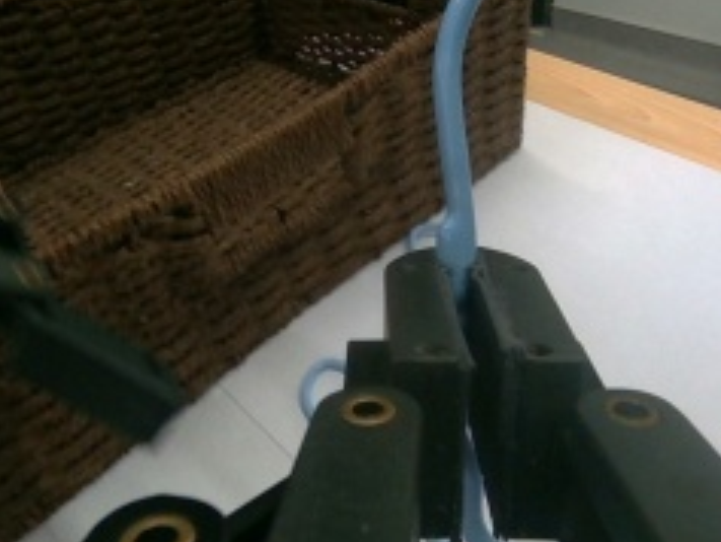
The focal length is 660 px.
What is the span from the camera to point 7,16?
1.361ft

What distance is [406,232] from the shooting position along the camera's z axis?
1.227ft

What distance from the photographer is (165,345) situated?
0.293m

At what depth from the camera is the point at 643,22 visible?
166.3 centimetres

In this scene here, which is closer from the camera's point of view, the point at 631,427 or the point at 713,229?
the point at 631,427

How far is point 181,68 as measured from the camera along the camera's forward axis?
1.692 feet

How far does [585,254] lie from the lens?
0.351 m

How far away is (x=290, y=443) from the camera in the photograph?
0.962 ft

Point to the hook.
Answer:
(454,111)

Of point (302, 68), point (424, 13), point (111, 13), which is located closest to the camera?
point (424, 13)

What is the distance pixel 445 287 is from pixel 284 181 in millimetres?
200

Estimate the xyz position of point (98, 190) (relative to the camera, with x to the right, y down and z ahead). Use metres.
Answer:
(-0.174, -0.054, 0.450)

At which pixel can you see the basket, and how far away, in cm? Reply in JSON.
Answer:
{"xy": [147, 168], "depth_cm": 46.1}

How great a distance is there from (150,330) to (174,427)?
55 mm

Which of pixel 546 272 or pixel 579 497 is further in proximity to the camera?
pixel 546 272

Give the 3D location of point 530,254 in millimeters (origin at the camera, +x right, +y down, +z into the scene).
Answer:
(93, -9, 357)

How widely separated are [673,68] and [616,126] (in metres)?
1.357

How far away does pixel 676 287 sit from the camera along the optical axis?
1.072 feet
